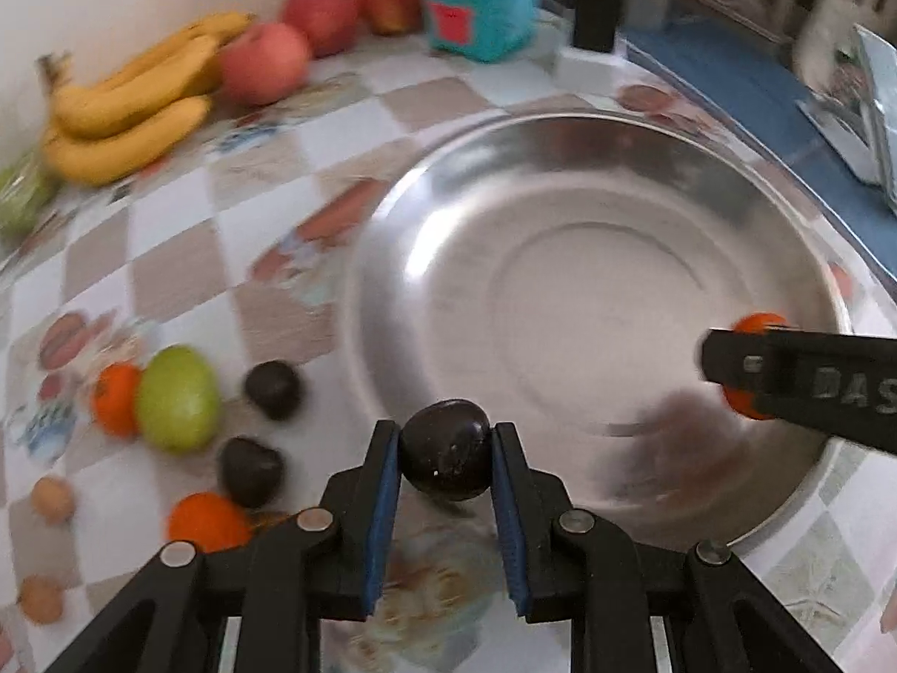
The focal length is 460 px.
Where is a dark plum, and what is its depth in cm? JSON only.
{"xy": [447, 449], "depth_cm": 11.1}
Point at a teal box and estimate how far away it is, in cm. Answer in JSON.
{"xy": [480, 1], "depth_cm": 28.0}
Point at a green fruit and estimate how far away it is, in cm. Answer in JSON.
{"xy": [180, 399], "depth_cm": 16.1}
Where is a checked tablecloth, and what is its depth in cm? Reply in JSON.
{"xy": [172, 267], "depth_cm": 23.7}
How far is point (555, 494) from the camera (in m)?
0.090
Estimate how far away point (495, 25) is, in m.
0.299
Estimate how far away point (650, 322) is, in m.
0.197
